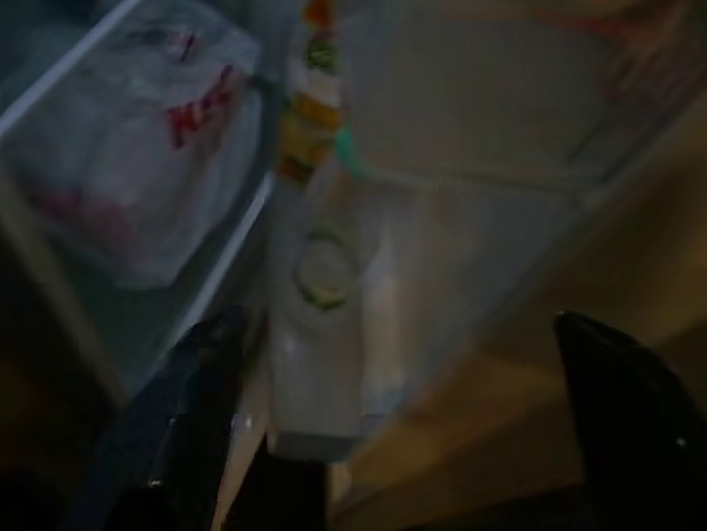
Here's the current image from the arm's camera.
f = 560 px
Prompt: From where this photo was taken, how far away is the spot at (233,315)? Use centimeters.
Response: roughly 10.4 cm

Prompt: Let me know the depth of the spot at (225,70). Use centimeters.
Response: roughly 51.3 cm

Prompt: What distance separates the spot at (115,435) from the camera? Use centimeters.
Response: roughly 7.0 cm

